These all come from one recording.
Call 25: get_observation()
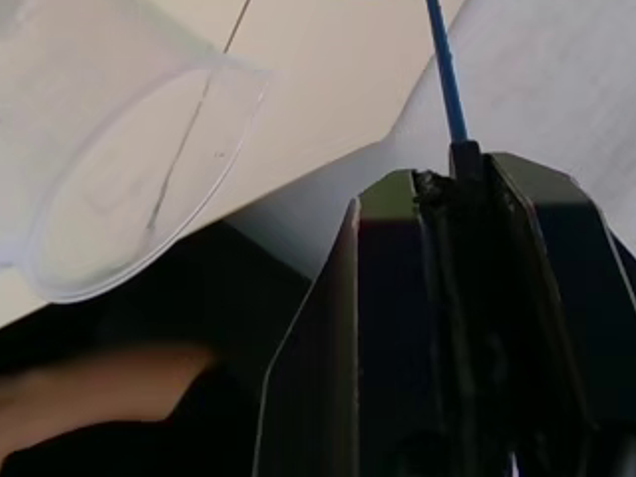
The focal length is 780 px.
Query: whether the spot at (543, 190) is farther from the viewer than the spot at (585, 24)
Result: no
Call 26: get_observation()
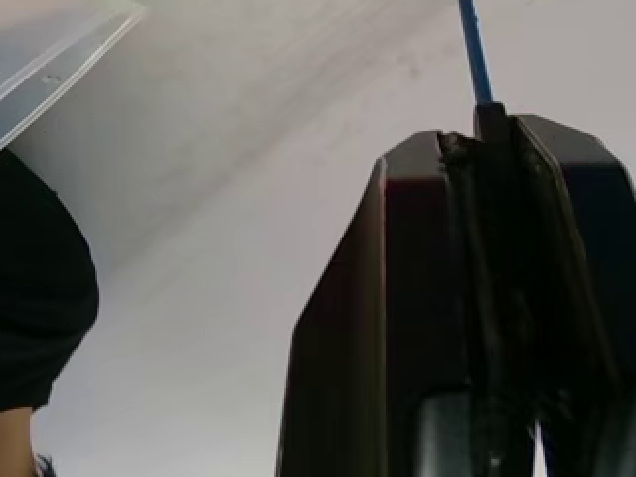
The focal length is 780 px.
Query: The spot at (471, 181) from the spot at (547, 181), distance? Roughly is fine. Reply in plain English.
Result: Somewhere around 11 mm.
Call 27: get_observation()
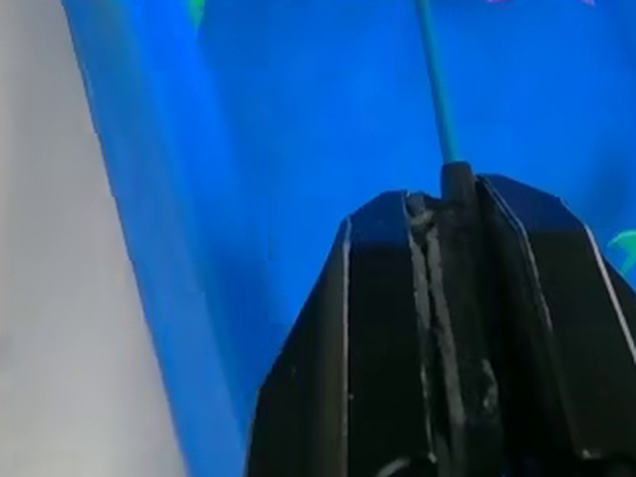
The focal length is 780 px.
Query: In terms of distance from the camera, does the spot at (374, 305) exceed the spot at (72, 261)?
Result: no
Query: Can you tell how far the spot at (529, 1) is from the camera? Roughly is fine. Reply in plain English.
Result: That's 237 mm.
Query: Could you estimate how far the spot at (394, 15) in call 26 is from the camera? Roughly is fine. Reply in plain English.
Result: I'd say 669 mm.
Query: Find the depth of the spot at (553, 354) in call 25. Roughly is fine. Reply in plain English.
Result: About 63 mm from the camera.
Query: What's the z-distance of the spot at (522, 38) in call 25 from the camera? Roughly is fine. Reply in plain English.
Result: Around 767 mm.
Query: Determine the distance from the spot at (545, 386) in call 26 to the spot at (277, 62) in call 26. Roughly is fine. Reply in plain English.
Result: I get 681 mm.
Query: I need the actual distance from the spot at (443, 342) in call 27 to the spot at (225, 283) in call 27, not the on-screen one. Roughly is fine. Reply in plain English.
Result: Best guess: 53 mm.
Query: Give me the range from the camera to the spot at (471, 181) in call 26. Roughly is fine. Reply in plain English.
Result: About 80 mm from the camera.
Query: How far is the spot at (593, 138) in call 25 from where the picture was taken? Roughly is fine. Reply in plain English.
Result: It's about 769 mm away.
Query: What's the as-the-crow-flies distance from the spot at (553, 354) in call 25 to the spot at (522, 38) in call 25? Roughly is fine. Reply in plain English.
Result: Best guess: 759 mm.
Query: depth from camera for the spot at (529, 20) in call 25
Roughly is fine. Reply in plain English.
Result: Depth: 755 mm.
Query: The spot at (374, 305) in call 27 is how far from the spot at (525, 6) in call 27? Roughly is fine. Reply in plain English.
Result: It comes to 196 mm.
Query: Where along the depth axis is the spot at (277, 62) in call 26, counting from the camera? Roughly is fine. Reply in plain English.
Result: It's about 723 mm away.
